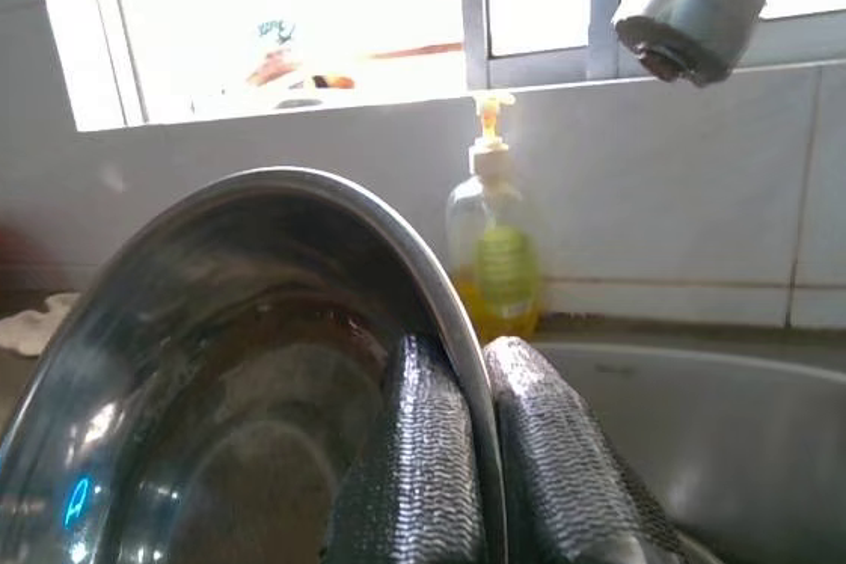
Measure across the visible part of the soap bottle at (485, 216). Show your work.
True size ≈ 6.5 cm
Edges: (447, 221), (531, 211)
Size in the image = √((531 - 447)² + (221 - 211)²) = 85 px
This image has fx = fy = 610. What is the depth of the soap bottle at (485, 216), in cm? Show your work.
Distance = focal length · true size / size in the image = 610 · 6.5 / 85 = 46.6 cm
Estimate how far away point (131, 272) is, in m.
0.17
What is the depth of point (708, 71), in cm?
24.4
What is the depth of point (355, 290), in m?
0.14
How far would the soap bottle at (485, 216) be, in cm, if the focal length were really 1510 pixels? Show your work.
Distance = focal length · true size / size in the image = 1510 · 6.5 / 85 = 115.5 cm
